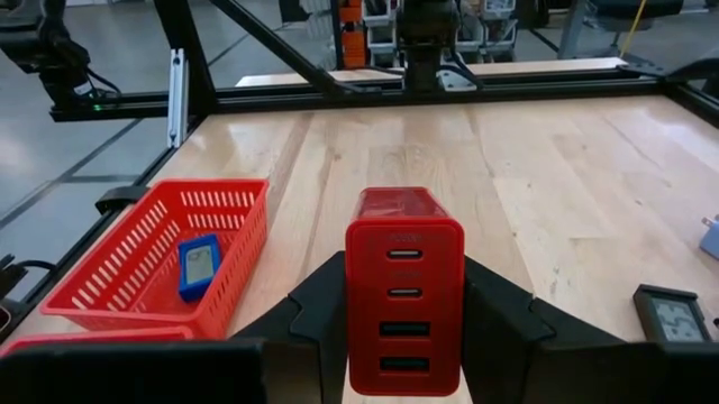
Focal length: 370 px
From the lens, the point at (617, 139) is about 45.4cm away.
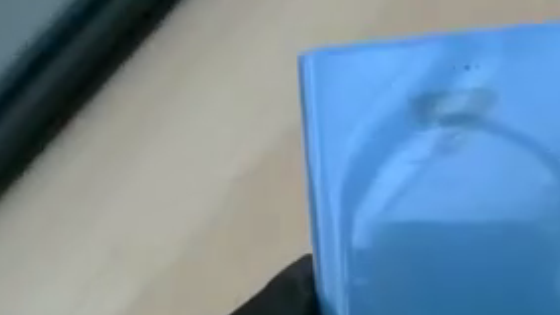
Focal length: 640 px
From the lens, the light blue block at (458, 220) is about 8.4cm away.
